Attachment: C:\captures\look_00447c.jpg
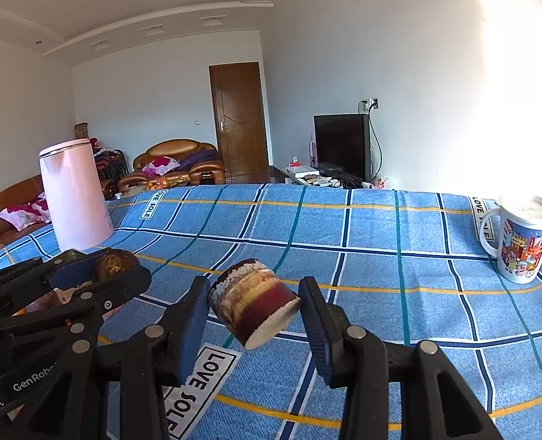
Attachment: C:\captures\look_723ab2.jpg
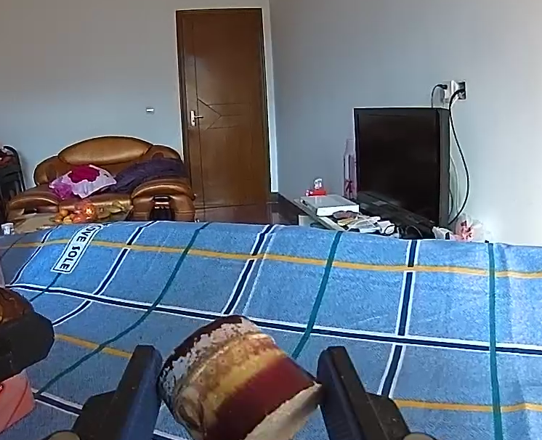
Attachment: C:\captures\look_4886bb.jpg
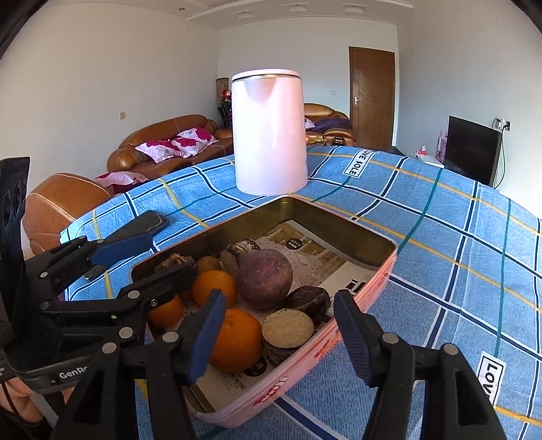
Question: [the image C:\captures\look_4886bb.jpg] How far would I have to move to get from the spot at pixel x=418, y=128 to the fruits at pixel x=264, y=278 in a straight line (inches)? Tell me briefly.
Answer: Around 136.7 in, point to point.

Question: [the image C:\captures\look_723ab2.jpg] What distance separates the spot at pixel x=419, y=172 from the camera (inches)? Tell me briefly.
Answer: It's about 66.2 in away.

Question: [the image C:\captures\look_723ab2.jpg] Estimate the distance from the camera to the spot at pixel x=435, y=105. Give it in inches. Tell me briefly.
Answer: Roughly 68.1 in.

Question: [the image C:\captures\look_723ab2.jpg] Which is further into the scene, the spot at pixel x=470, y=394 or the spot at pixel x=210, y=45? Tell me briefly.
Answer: The farther one is the spot at pixel x=210, y=45.

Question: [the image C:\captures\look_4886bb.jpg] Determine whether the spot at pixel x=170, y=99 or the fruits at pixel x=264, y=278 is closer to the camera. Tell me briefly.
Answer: That's the fruits at pixel x=264, y=278.

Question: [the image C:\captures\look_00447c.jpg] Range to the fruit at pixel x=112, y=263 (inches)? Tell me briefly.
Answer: Looks like 5.6 in.

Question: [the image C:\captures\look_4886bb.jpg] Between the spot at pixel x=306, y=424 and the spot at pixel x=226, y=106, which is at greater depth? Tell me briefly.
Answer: The spot at pixel x=226, y=106 is the farther one.

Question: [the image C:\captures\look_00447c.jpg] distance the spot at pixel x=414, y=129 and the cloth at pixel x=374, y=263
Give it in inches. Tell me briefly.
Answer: Approximately 49.1 in.

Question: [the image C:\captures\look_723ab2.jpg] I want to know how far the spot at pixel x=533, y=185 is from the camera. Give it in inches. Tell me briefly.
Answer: Maybe 49.9 in.

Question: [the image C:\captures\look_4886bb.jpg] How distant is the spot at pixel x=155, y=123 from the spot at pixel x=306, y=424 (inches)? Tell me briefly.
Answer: They're about 132.9 in apart.

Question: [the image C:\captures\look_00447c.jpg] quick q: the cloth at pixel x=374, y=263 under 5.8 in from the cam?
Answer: No

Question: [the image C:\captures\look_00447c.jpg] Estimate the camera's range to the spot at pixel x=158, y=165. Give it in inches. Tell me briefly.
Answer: Roughly 130.8 in from the viewpoint.

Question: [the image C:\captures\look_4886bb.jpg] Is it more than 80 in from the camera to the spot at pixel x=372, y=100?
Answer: Yes

